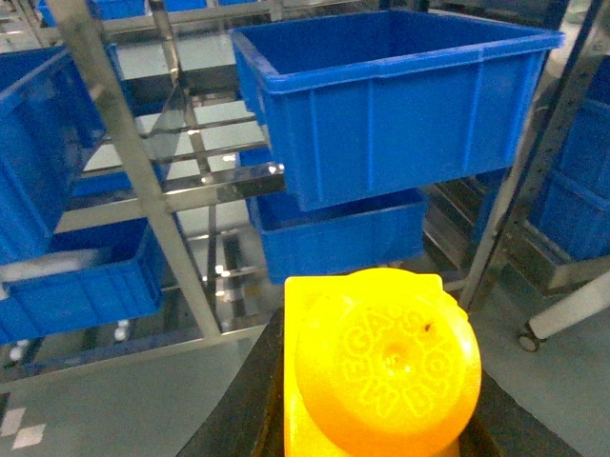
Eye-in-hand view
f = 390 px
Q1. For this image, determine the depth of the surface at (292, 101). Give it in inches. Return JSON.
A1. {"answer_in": 16.4}

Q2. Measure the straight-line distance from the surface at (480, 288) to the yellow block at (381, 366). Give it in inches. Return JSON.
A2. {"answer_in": 45.7}

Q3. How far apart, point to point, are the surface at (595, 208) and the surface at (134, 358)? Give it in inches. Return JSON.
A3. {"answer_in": 42.2}

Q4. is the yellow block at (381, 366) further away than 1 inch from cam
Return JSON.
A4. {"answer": true}

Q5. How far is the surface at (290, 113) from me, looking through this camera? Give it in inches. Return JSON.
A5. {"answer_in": 16.7}

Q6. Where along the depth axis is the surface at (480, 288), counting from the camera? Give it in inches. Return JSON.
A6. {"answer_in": 43.8}

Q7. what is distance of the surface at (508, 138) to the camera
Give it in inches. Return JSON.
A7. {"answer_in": 20.5}

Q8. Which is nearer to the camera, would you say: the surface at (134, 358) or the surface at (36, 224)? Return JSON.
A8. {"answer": "surface at (36, 224)"}

